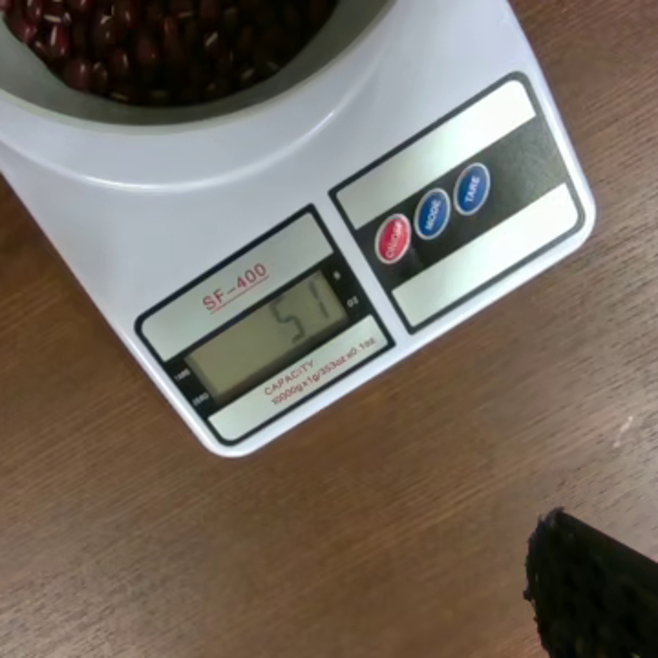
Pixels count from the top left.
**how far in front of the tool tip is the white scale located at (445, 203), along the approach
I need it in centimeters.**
12 cm.

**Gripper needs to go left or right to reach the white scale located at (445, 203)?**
Right.

